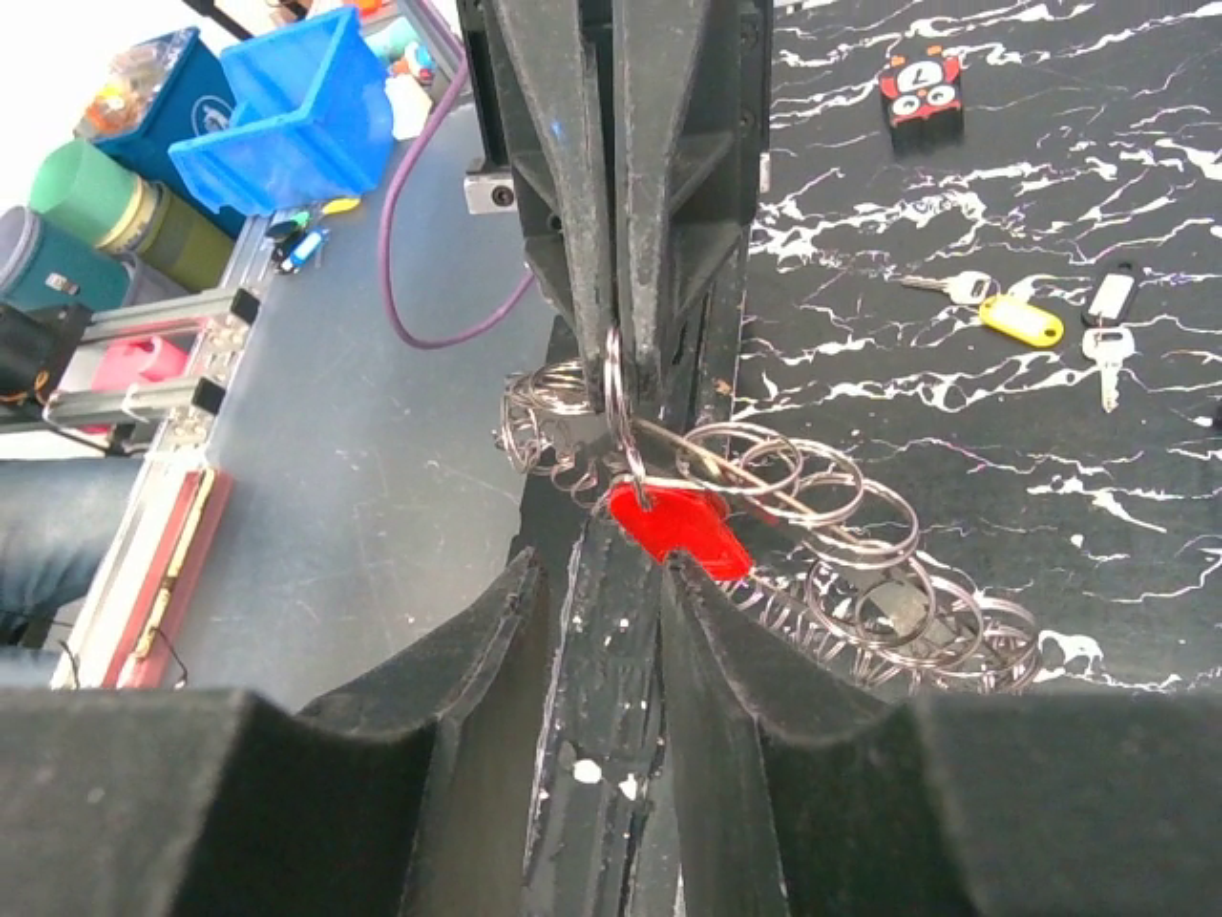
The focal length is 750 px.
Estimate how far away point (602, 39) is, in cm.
16.0
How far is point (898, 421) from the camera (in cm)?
45.6
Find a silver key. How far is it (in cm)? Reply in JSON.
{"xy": [1104, 344], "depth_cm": 42.3}
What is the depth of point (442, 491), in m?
0.583
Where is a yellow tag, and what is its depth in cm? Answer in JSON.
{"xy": [1012, 316], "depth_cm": 44.9}
